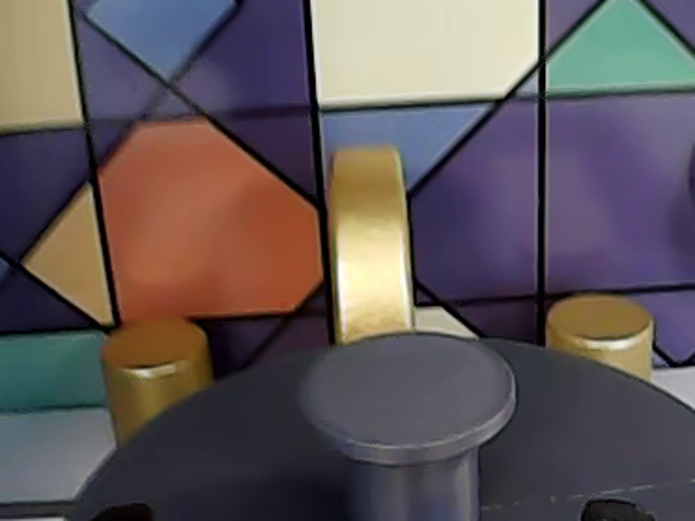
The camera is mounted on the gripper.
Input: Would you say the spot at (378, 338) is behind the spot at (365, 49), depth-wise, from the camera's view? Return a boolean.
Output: false
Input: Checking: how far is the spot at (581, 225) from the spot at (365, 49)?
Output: 0.074 meters
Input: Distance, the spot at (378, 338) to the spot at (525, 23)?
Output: 0.160 meters
